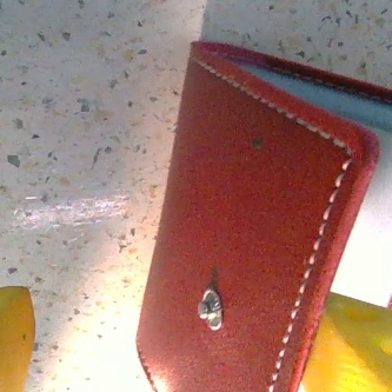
fingertip centering move for the red card holder located at column 250, row 252: right by 1.9cm and up by 0.7cm
the red card holder located at column 250, row 252 camera range: 9.9cm
